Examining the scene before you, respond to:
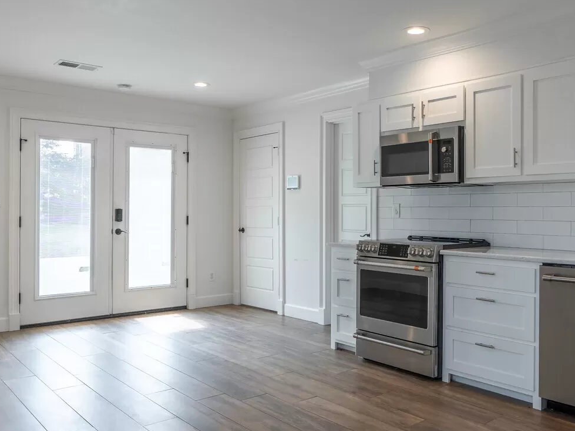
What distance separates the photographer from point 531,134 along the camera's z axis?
3.56m

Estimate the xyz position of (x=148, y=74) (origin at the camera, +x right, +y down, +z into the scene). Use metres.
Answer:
(-1.28, -1.32, 5.43)

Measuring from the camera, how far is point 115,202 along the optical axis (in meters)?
6.34

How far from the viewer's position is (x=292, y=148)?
6.32 meters

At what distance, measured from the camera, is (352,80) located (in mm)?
5426

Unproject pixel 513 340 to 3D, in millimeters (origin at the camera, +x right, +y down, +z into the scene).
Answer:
(1407, 775, 3411)

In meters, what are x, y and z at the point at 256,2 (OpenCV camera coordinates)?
(-0.18, -1.30, 3.48)

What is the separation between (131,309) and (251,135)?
2432 millimetres

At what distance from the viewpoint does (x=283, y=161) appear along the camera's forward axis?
6424 mm

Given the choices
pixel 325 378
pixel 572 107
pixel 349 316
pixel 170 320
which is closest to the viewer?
pixel 572 107

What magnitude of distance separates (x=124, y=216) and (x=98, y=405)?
3.16 meters

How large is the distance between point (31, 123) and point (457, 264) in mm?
4397

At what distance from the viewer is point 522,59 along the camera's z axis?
362 cm

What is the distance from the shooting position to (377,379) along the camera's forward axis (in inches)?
156

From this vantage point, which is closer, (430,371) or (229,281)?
(430,371)

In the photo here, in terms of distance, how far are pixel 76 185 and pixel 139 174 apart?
70cm

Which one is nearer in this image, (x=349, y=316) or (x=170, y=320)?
(x=349, y=316)

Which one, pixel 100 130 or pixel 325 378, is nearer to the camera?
pixel 325 378

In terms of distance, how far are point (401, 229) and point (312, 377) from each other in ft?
5.48

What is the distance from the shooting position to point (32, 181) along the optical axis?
5.85 metres

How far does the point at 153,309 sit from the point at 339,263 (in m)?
2.71

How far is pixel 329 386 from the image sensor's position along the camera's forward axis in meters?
3.79

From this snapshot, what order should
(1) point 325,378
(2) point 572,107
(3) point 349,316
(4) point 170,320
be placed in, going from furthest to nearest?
(4) point 170,320, (3) point 349,316, (1) point 325,378, (2) point 572,107
